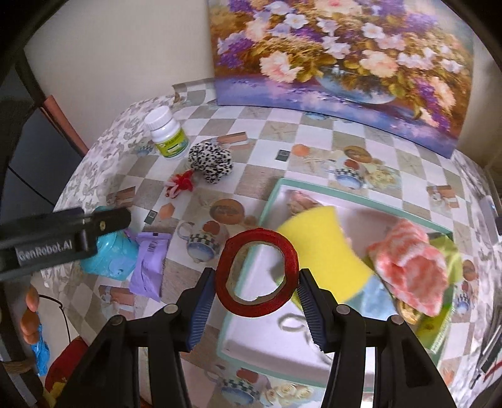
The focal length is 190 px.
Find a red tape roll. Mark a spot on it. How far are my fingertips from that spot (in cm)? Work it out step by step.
Where the fingertips would meet: pixel (255, 274), depth: about 12.9 cm
Red tape roll: pixel (267, 303), depth: about 10.8 cm
Ahead = object depth - fingertip depth = 10.8 - 12.9 = -2.1 cm
Right of the fingertips: about 0.7 cm
Down from the fingertips: about 1.3 cm
Distance = sqrt(ahead^2 + right^2 + down^2) = sqrt((-2.1)^2 + 0.7^2 + 1.3^2) = 2.6 cm
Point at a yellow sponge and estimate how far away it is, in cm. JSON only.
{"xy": [314, 233], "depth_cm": 18.2}
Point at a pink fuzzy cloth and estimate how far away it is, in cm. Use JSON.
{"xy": [412, 266], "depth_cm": 14.2}
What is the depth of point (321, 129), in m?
0.326
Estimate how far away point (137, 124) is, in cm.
45.6
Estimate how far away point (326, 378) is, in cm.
16.0
